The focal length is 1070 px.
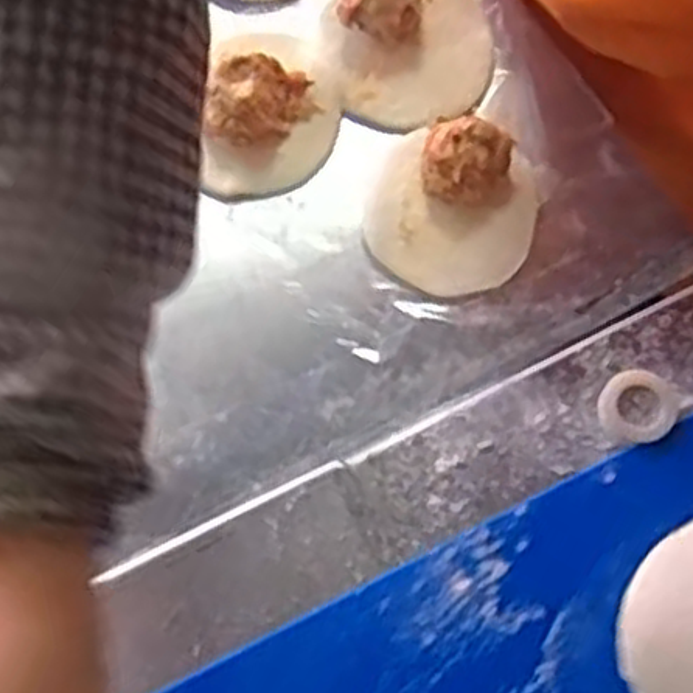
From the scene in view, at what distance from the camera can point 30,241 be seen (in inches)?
11.54

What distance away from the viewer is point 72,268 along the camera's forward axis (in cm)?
29.7

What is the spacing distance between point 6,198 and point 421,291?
0.246m

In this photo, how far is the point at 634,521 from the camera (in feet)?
1.361

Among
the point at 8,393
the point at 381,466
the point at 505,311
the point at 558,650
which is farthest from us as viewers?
the point at 505,311

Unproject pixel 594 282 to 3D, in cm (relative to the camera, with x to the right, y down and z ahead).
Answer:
(11.6, -3.0, 49.9)

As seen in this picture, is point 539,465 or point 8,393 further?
point 539,465

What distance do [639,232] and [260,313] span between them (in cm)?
18.5

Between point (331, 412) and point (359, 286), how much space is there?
6.3 cm

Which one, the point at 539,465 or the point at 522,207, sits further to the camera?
the point at 522,207

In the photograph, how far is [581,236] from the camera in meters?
0.509

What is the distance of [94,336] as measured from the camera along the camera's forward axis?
0.966ft

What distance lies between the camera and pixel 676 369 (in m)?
0.448

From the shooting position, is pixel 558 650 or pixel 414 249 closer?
pixel 558 650

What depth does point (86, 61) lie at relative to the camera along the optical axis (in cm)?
30.0

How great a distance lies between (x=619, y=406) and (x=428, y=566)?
0.330 ft

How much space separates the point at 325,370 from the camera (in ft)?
1.600

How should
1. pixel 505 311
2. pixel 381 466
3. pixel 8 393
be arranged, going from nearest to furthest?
pixel 8 393, pixel 381 466, pixel 505 311

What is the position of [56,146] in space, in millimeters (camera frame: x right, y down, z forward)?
(-80, -55, 296)

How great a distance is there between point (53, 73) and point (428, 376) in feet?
0.792

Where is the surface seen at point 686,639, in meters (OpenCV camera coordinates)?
(0.111, 0.096, 0.353)

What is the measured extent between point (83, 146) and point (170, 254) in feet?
0.142

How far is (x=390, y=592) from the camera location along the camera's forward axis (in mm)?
410
